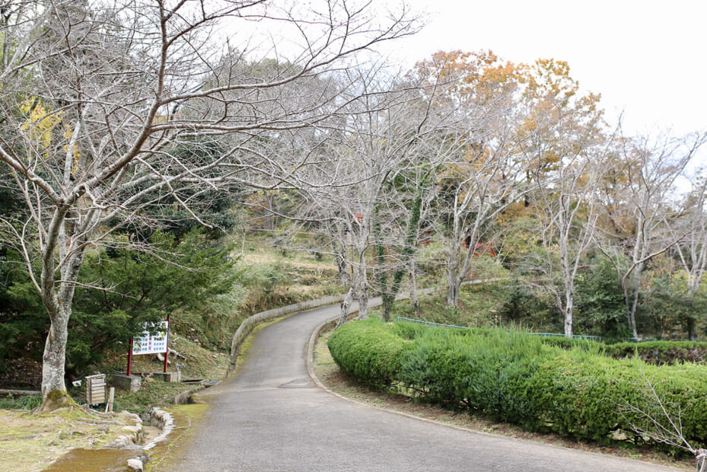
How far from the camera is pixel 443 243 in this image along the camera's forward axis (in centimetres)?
2596

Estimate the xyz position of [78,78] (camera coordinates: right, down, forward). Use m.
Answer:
(-3.82, -2.19, 7.05)

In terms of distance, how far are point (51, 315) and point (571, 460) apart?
294 inches

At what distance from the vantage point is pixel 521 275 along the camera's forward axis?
26.1m

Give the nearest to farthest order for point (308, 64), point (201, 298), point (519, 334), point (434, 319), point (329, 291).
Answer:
point (308, 64) < point (519, 334) < point (201, 298) < point (434, 319) < point (329, 291)

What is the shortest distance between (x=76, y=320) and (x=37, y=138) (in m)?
3.86

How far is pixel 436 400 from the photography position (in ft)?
30.8

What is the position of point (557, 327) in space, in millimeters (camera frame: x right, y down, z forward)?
(9003, 4046, 22681)

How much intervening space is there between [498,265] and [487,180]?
1266 centimetres

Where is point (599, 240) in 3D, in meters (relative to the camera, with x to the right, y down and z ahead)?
(10.49, 0.17, 21.95)

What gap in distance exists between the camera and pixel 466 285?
29.8 metres

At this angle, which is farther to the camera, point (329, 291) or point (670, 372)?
point (329, 291)

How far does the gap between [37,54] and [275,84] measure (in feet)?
19.3

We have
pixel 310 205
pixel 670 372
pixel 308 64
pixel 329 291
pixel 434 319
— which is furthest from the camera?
pixel 329 291

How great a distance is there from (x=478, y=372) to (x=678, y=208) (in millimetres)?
21503

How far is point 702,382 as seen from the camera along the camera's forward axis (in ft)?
20.2

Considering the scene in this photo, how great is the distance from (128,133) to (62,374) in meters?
4.06

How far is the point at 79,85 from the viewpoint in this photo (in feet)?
23.3

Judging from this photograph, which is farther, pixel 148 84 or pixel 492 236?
pixel 492 236

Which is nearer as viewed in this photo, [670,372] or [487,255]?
[670,372]

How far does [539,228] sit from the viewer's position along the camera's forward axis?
25902mm

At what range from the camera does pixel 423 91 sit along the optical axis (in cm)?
1259

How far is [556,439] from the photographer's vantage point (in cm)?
711
